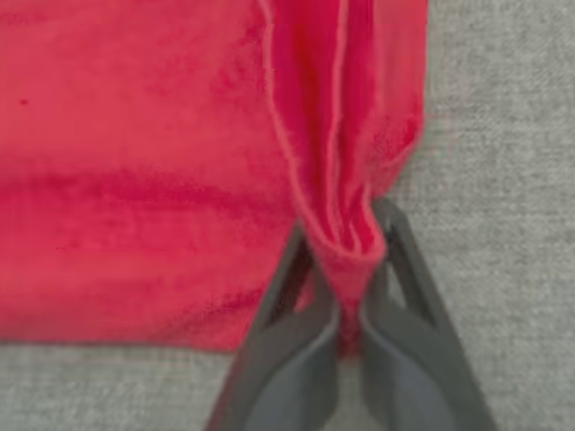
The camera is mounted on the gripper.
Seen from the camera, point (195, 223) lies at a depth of 0.112m.
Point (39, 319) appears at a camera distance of 0.112m.
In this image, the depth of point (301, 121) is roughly 0.104m.
